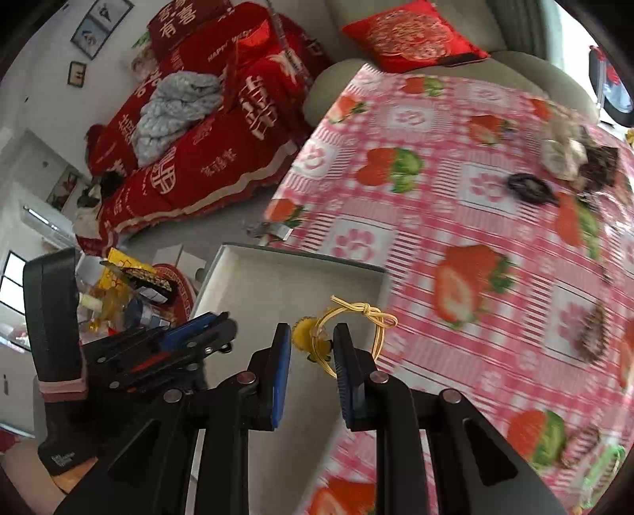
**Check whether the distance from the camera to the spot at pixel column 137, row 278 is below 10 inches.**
No.

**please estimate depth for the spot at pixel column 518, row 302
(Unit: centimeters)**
15.8

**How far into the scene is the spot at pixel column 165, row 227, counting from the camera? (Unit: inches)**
63.6

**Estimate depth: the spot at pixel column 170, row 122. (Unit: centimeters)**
100.8

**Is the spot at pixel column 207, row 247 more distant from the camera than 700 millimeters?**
Yes.

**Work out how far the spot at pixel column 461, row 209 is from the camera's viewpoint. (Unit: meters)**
0.217

